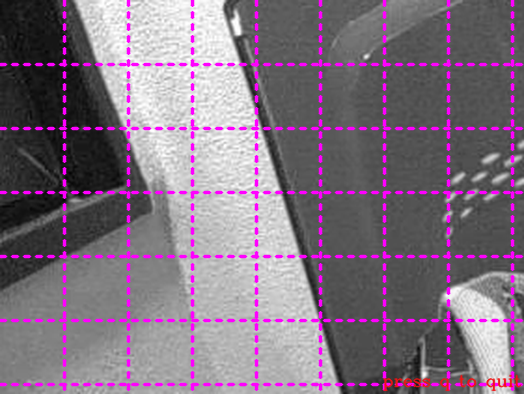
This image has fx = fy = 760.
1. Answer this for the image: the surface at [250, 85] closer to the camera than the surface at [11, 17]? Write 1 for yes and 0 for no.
1
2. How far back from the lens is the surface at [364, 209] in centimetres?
39.5 centimetres.
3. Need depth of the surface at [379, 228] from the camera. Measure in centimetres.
39.5 centimetres.
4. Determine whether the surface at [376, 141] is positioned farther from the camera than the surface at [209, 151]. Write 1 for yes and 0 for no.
0
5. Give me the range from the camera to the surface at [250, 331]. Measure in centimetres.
62.6 centimetres.
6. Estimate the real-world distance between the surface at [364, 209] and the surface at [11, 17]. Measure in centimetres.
30.1 centimetres.
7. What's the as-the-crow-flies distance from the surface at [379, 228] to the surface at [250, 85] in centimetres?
10.0 centimetres.
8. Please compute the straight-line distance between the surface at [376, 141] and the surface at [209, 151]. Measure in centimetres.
24.0 centimetres.
